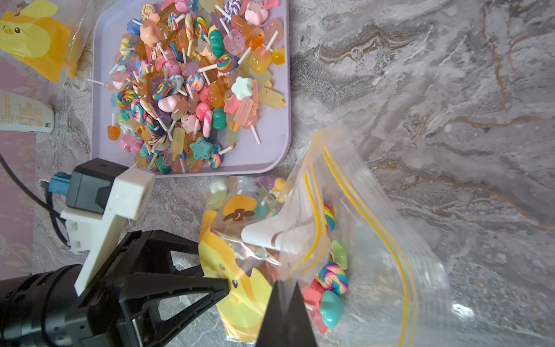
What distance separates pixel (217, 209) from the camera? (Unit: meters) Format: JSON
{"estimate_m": 0.204}
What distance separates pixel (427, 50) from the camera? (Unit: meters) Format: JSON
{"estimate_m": 0.158}
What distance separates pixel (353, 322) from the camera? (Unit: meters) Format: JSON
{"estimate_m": 0.180}
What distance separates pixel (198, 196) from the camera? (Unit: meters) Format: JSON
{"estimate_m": 0.271}
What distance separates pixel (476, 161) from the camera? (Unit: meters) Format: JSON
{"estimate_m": 0.143}
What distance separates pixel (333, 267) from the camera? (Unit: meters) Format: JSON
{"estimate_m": 0.169}
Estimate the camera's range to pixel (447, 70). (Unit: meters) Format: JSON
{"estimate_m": 0.152}
